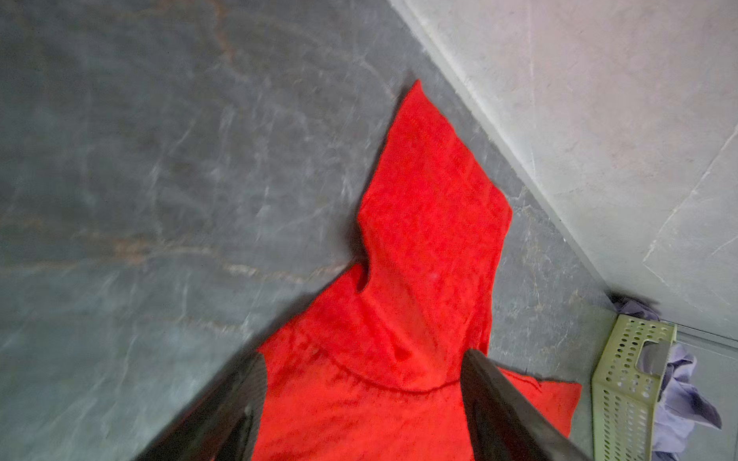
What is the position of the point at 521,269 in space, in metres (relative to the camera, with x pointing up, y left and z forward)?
(-0.040, -0.171, 0.303)

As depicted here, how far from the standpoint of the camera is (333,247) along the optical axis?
6.24 inches

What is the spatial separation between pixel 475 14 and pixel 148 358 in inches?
10.30

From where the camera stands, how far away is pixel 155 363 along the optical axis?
0.371 feet

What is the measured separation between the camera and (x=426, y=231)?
20.1 cm

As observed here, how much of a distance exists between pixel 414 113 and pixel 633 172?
25.4 centimetres

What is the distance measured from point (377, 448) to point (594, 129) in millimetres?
307

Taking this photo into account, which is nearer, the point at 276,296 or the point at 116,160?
the point at 116,160

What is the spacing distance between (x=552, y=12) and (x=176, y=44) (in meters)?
0.211

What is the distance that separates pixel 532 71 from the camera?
207 millimetres

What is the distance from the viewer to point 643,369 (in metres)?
0.494

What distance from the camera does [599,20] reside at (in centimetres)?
16.0

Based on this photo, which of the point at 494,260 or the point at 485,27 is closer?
the point at 485,27

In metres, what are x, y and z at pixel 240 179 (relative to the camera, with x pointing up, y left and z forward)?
(0.023, 0.061, 0.124)

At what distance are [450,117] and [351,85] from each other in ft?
0.301

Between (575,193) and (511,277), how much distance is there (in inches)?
5.70

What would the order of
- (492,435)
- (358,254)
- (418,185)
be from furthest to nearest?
1. (418,185)
2. (358,254)
3. (492,435)

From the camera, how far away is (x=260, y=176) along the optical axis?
0.130 m

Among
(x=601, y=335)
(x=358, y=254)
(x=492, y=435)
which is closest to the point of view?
(x=492, y=435)

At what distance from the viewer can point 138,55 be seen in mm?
99

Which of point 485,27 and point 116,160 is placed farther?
point 485,27

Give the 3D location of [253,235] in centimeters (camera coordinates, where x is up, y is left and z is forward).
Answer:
(-0.2, 5.7, 13.1)

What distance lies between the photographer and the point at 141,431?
0.370 ft
